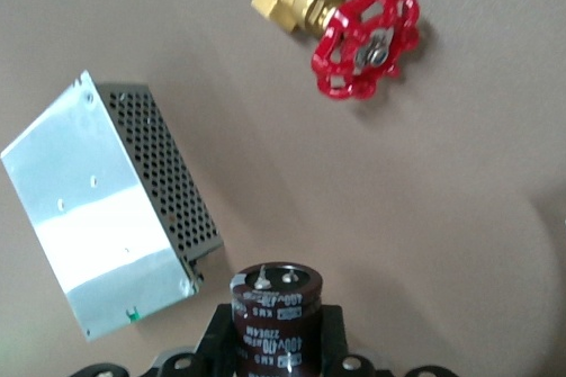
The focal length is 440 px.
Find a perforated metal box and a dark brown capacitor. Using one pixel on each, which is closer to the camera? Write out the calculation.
Perforated metal box: pixel (111, 203), depth ≈ 23.5 cm
Dark brown capacitor: pixel (276, 338), depth ≈ 13.5 cm
Depths: 13.5 < 23.5
Closer to the camera: dark brown capacitor
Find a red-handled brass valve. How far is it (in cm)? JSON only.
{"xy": [347, 30], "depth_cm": 15.8}
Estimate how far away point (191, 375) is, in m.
0.112
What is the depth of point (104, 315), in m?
0.253
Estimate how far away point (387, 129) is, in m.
0.206
